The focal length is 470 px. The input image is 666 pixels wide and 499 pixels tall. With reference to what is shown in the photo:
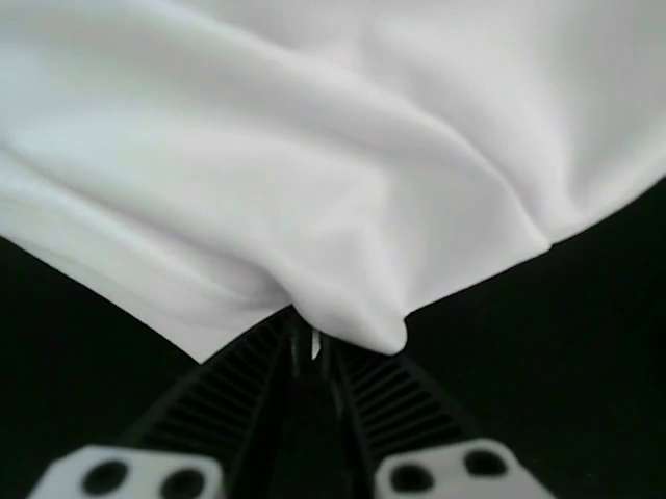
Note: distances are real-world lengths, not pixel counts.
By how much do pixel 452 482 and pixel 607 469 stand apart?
0.122 metres

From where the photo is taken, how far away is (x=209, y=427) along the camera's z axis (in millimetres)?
86

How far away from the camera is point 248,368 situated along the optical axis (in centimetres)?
9.9

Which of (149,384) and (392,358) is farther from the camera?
(149,384)

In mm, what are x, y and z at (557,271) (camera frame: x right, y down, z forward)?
(58, 7, 120)

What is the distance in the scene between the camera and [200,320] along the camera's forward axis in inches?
5.34

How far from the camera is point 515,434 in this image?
154mm

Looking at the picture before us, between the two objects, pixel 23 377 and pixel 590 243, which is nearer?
pixel 590 243

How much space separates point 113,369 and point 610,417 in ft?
0.510

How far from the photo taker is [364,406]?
92 millimetres

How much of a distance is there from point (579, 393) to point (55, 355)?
0.162 m

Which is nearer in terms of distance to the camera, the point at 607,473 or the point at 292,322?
the point at 292,322

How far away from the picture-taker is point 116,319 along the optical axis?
0.139 metres

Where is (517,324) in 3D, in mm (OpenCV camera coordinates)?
(52, 22, 129)

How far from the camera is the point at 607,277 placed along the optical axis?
0.119 m

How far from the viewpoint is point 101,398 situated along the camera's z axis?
161mm

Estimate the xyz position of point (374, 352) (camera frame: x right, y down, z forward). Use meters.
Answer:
(0.011, 0.026, 0.110)

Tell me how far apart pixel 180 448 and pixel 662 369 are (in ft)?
0.428

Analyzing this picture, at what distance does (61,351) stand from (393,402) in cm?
11.2

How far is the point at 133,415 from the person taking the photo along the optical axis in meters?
0.164

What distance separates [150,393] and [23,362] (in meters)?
0.042
